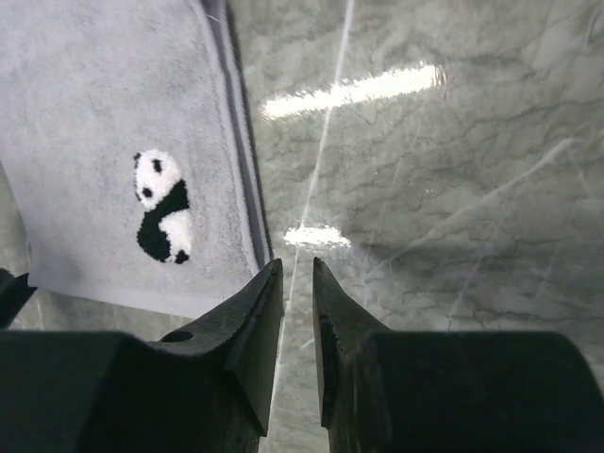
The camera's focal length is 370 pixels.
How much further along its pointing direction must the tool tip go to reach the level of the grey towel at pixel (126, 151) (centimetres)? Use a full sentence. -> The axial distance from the jaws to the grey towel is 9.5 cm.
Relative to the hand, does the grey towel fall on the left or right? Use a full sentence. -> With the gripper as reference, the grey towel sits to the left.
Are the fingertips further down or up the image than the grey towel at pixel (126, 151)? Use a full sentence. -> In the image, the fingertips appear further down.
